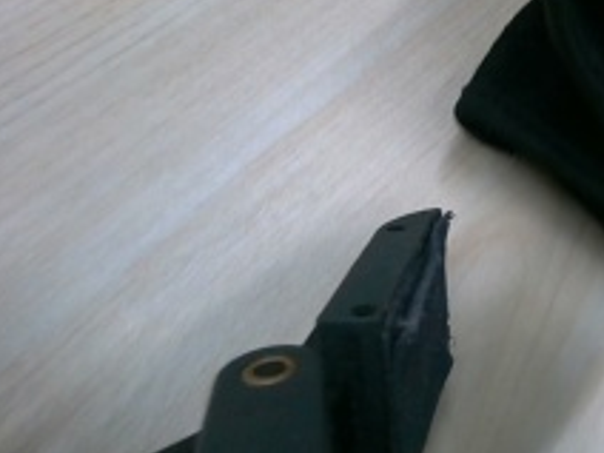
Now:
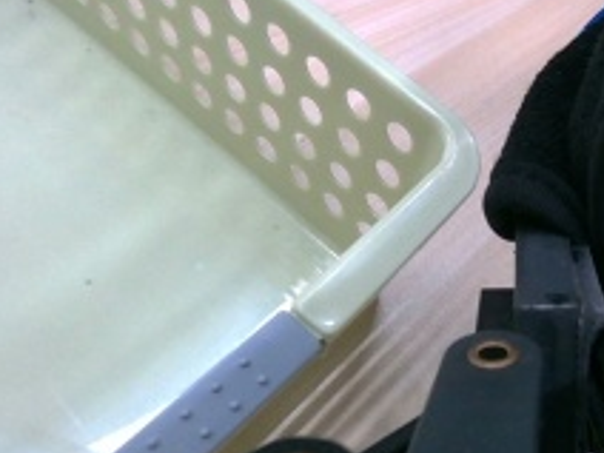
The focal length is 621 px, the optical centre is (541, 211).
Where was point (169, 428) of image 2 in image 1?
out of view
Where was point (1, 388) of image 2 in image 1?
out of view
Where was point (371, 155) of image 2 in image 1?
out of view
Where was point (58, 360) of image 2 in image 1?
out of view
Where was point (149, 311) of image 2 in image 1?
out of view
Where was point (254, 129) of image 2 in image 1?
out of view
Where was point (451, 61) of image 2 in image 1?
out of view
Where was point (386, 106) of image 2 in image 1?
out of view
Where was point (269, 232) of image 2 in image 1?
out of view
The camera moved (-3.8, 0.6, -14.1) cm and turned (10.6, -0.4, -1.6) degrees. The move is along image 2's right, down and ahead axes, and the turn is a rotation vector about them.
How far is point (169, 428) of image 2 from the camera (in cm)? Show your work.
In image 1: out of view, so can't triangulate
Depth by eye ~ 10.0 cm
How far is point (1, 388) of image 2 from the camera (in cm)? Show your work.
In image 1: out of view, so can't triangulate
Depth by eye ~ 16.2 cm
